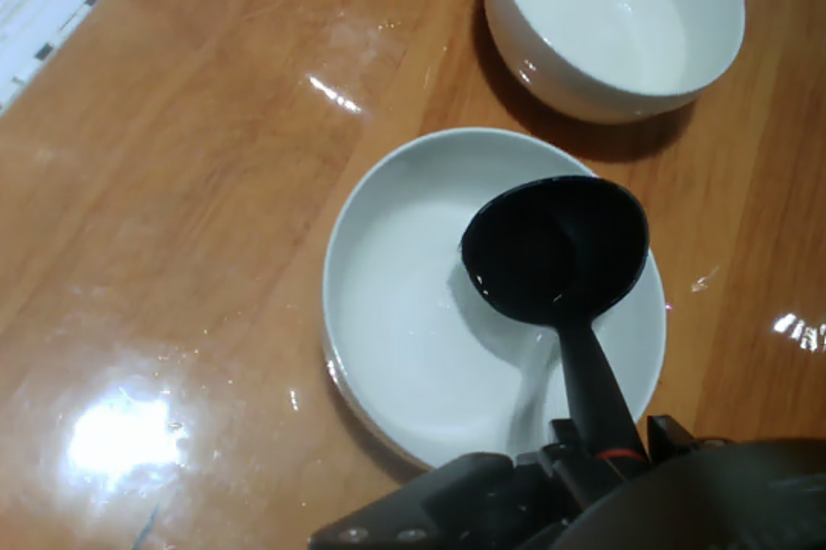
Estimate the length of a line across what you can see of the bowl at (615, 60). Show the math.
Physical size ≈ 15.0 cm
Edge pixels: (505, 61), (731, 61)
Size in pixels = 731 - 505 = 226 px
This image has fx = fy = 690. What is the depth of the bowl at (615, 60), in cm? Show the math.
Distance from the camera = focal length * physical size / size in pixels = 690 * 15.0 / 226 = 45.8 cm
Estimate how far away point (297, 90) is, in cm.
43.0
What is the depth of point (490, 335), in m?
0.41
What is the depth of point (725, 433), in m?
0.46
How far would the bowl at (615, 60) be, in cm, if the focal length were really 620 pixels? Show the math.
Distance from the camera = focal length * physical size / size in pixels = 620 * 15.0 / 226 = 41.2 cm
